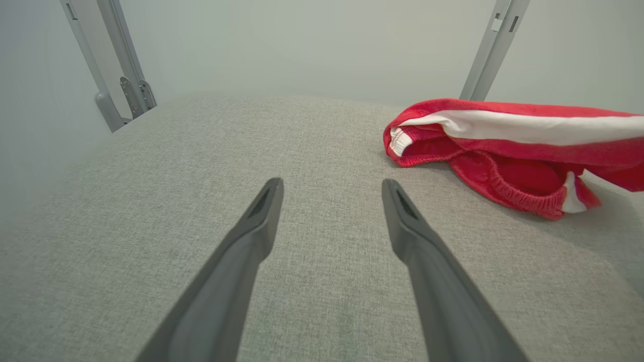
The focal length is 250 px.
how far away is pixel [269, 27] from the camera in this shot
No need to be exact. Reply in plain English. -> Roughly 0.64 metres from the viewpoint.
Work out how far pixel [366, 219] is from the camera's viewpoint. No need to be exact. Reply in plain English. -> Maybe 0.21 metres.
i need the depth for pixel [499, 295]
No need to be exact. Reply in plain English. -> Looks like 0.17 metres.
Depth-wise, which is further back, pixel [103, 146] or pixel [104, 73]? Reply in plain English. -> Probably pixel [104, 73].
